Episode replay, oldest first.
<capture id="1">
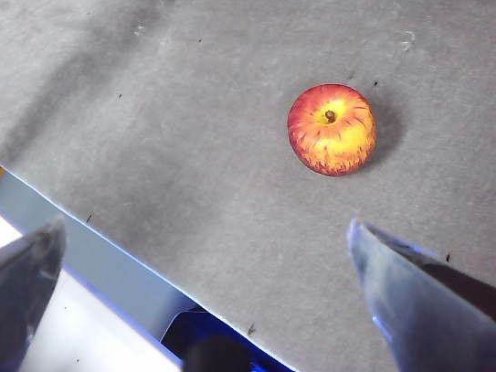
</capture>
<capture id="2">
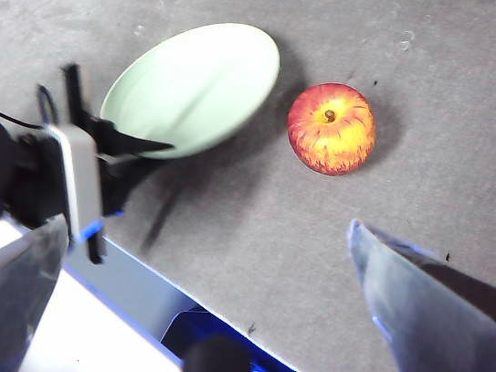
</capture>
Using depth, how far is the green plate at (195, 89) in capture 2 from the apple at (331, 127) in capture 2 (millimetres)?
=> 178
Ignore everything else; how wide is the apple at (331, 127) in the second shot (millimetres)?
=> 67
